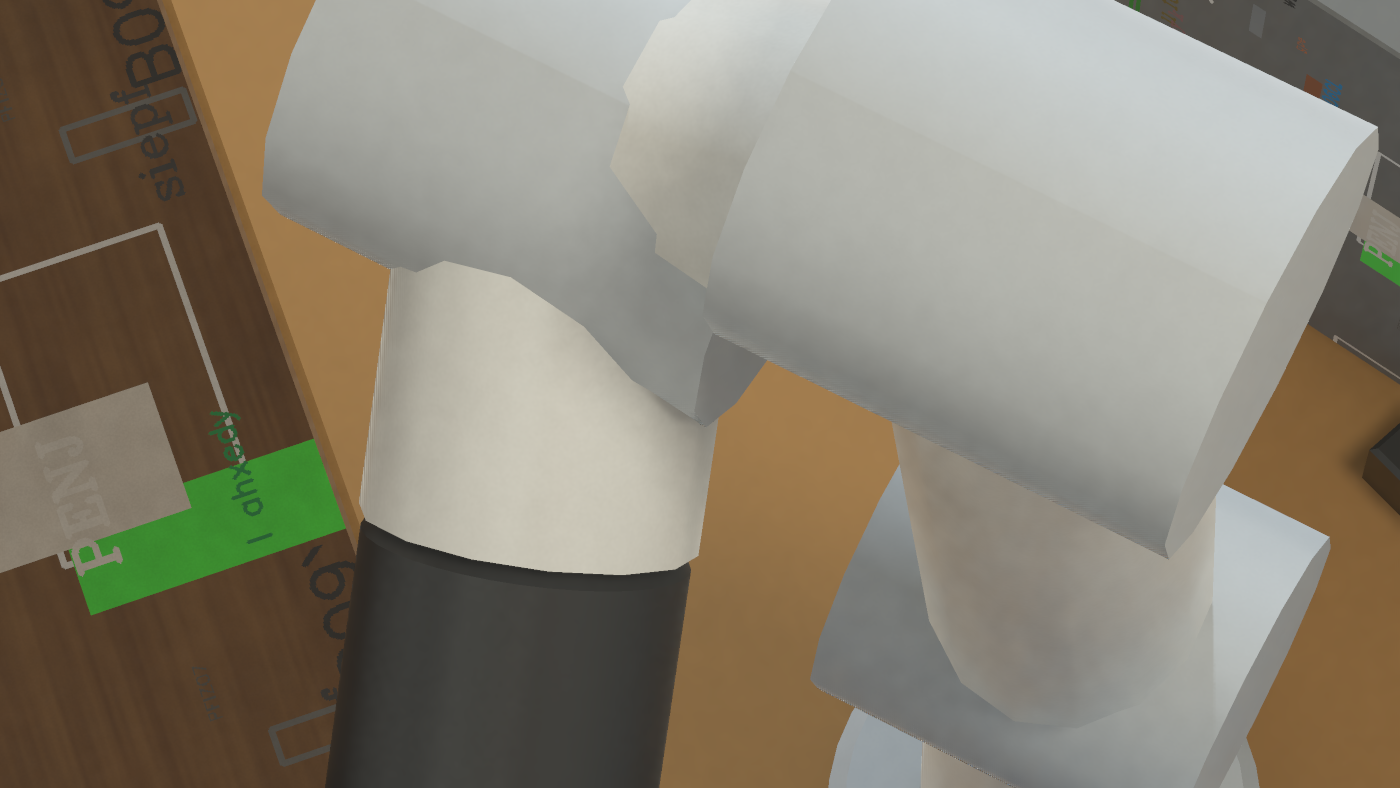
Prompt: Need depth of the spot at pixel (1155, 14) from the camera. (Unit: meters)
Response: 1.34 m

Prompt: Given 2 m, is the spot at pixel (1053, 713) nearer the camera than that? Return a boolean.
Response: true

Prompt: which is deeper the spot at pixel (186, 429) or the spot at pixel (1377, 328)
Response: the spot at pixel (186, 429)

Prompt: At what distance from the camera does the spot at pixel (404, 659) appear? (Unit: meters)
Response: 0.99 m

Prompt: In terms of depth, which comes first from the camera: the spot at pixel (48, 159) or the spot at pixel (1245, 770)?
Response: the spot at pixel (1245, 770)

